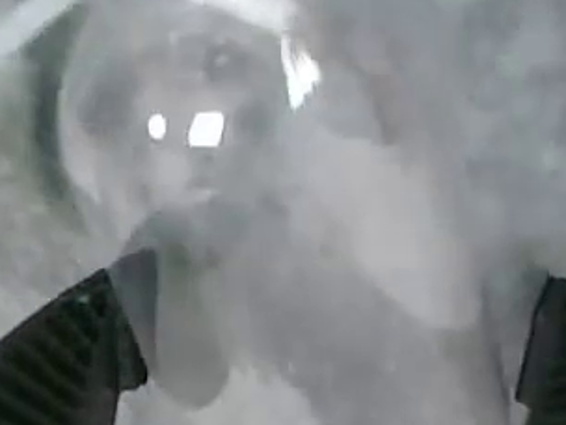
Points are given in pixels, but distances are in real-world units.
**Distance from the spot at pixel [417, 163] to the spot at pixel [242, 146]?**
Just about 0.025 m.

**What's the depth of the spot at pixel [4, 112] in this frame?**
Around 0.120 m.

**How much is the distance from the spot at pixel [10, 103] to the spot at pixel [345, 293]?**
Approximately 0.056 m.

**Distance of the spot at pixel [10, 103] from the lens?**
Looks like 0.119 m.

